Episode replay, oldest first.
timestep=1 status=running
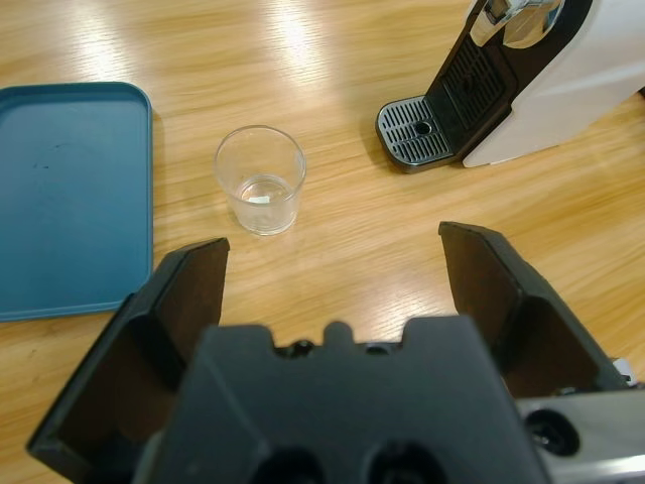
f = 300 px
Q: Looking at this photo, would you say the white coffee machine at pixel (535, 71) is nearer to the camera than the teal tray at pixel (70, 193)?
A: Yes
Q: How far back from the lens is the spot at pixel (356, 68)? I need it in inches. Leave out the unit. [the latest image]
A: 15.0
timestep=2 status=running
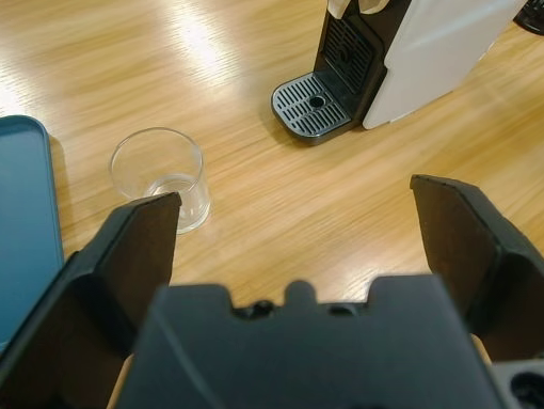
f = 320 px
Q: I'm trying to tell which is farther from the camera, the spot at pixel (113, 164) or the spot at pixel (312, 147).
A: spot at pixel (312, 147)
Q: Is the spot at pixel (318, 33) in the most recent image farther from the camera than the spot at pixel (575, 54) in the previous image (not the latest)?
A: Yes
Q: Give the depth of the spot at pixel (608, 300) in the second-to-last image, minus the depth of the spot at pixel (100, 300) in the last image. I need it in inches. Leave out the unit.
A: 11.0
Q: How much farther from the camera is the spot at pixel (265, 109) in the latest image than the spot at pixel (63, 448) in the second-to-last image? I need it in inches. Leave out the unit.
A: 13.7
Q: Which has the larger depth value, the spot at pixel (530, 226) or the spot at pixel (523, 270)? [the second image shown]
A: spot at pixel (530, 226)
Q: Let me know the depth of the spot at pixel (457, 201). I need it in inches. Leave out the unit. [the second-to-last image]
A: 14.1
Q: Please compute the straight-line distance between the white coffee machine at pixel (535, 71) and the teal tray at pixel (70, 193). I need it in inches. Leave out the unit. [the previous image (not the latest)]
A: 16.5
